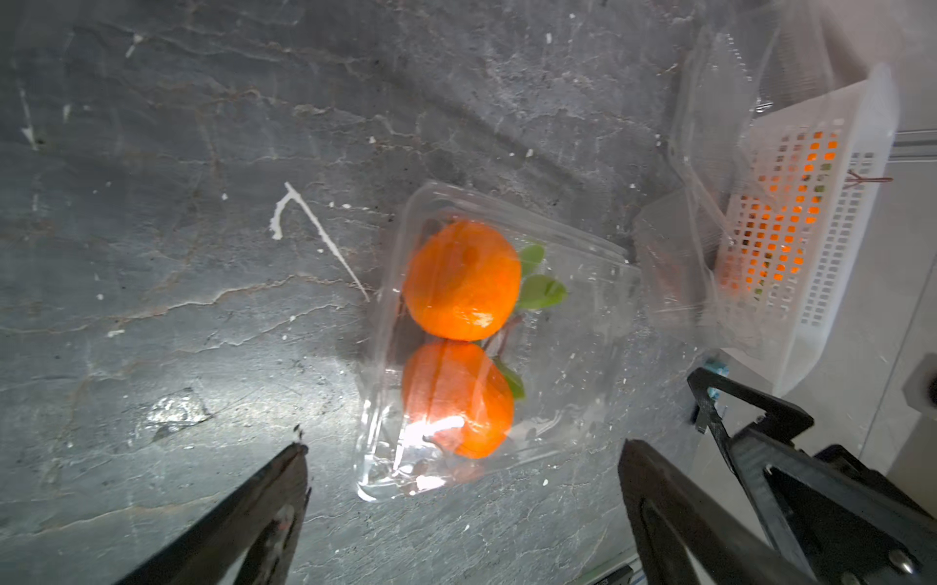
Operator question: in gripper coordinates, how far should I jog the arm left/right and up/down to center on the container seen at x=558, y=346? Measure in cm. right 8.3 and down 9.8
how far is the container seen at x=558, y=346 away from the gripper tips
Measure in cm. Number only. 22.0
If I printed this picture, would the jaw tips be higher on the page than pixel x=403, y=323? no
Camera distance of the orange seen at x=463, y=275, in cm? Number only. 15.2
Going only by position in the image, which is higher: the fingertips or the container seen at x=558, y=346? the container seen at x=558, y=346
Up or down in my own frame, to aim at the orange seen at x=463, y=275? up
